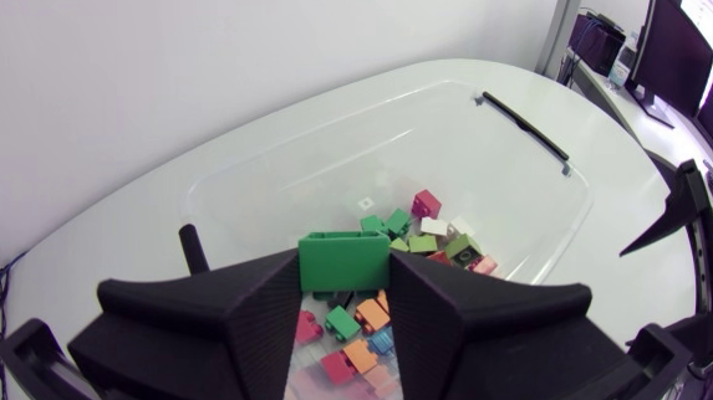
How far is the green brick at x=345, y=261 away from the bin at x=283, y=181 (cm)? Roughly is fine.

14 centimetres

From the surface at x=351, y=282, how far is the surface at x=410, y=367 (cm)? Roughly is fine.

4 centimetres

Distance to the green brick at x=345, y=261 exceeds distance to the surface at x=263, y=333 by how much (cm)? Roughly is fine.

4 centimetres

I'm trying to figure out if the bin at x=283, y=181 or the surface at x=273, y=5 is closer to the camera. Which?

the bin at x=283, y=181

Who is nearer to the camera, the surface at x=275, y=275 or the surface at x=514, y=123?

the surface at x=275, y=275

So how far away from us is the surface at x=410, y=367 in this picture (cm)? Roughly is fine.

7 centimetres

